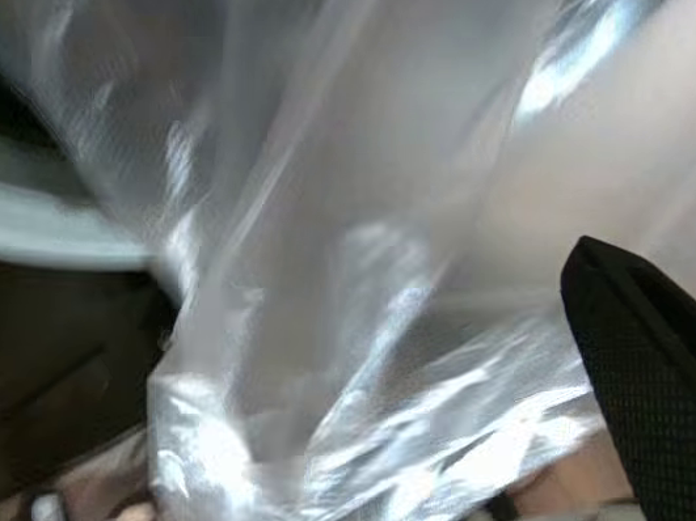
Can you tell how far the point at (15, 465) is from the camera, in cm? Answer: around 44.6 cm
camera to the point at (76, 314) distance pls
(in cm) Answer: around 47.1 cm
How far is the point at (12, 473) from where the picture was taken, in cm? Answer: around 44.5 cm
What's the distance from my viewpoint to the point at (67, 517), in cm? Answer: around 41.4 cm
